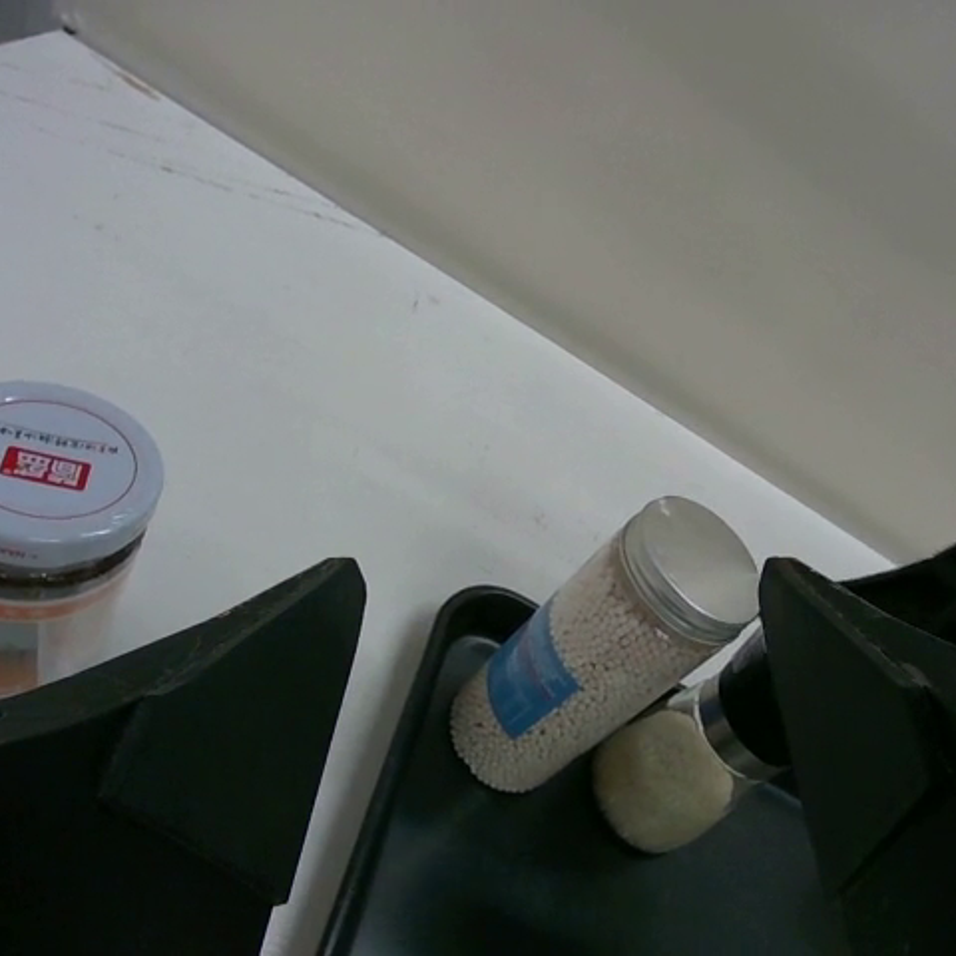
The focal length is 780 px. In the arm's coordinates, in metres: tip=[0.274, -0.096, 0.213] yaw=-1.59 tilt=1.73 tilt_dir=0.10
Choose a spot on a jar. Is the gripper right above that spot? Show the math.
Jar: pixel (666, 592)
Where the gripper would land: (209, 927)
Gap right in the image ≈ 0.078 m
Gap up in the image ≈ 0.078 m
Image right, in the arm's axes = (cos(yaw), sin(yaw)) = (cos(-1.59), sin(-1.59)) = (-0.019, -1.000)
Image up, in the arm's axes = (-sin(yaw), cos(yaw)) = (1.000, -0.019)
Move = gap right · image right + gap up · image up = 0.078 · (-0.019, -1.000) + 0.078 · (1.000, -0.019) = (0.077, -0.079) m
Goal = tip + move = (0.274, -0.096) + (0.077, -0.079) = (0.351, -0.175) m
Distance to move = √(0.077² + (-0.079)²) = 0.110 m
Lined up (within 0.02 m)? 0.110 ≥ 0.02, so no
